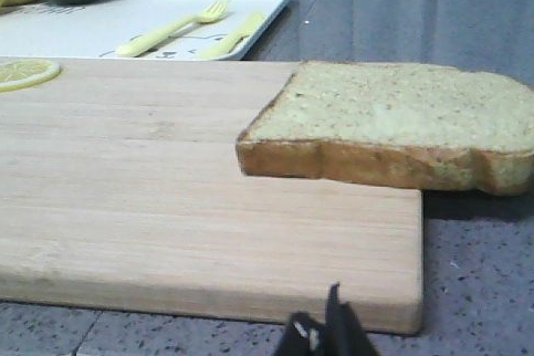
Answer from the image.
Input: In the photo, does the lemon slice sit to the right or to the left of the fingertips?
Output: Left.
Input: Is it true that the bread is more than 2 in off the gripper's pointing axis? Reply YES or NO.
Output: NO.
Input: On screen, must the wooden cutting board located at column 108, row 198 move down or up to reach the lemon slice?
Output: Up.
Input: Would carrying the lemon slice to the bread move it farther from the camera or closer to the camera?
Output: Closer.
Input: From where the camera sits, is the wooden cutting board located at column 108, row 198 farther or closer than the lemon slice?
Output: Closer.
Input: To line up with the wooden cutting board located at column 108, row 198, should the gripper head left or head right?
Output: Left.
